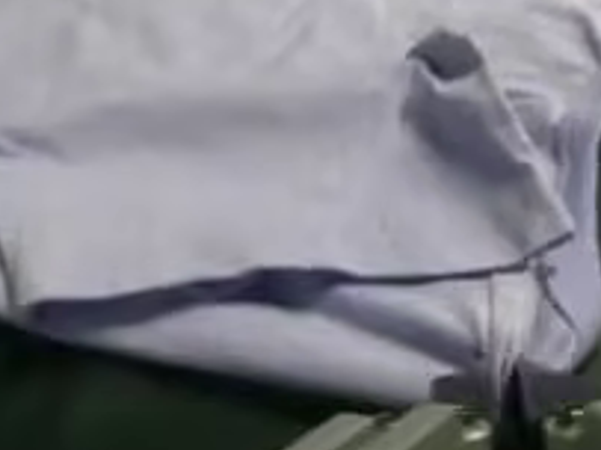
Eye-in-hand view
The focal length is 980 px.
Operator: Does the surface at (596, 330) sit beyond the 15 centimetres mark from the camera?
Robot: yes
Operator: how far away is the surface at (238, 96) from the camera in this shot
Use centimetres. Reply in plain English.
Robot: 32.4 centimetres.
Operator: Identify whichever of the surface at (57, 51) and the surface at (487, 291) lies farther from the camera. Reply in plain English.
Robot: I think the surface at (57, 51).
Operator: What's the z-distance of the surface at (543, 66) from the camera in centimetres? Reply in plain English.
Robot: I'd estimate 33.6 centimetres.
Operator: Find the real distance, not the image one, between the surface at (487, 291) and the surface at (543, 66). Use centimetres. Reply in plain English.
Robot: Close to 11.7 centimetres.
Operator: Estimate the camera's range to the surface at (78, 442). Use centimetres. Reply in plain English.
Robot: The depth is 25.8 centimetres.
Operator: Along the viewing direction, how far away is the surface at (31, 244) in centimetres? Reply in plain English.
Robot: That's 28.4 centimetres.
